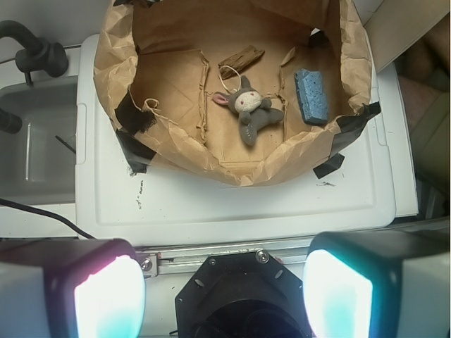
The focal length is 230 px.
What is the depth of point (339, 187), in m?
0.277
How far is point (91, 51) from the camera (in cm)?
29.7
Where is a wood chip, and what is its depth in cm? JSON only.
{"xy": [242, 58], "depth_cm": 28.0}
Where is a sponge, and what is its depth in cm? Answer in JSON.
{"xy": [312, 96], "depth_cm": 26.3}
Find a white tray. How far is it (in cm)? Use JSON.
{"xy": [233, 208], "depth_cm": 27.2}
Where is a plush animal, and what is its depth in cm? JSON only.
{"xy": [249, 107], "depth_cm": 25.5}
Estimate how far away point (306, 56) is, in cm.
28.1
